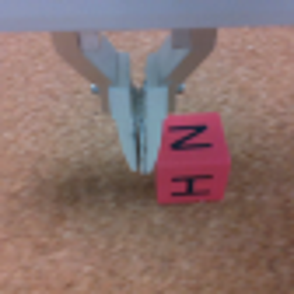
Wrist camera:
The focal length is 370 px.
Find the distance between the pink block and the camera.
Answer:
17.0 cm
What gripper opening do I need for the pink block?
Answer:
3.2 cm
